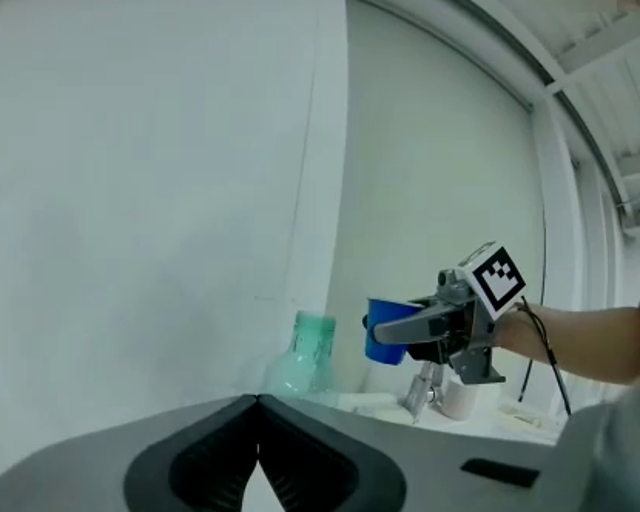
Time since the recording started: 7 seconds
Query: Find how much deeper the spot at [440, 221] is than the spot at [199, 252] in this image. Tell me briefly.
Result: Approximately 0.422 m.
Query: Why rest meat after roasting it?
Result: Resting lets the juices settle back through the meat so it stays moist when cut.
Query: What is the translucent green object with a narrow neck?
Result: A bottle or vase
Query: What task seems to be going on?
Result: A person is using a hand-held gripper to hold or move a blue cup.
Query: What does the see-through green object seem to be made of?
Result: Glass or clear plastic
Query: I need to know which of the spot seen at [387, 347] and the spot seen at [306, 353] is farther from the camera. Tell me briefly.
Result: My answer is the spot seen at [306, 353].
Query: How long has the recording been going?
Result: The recording has been going for 7 seconds.
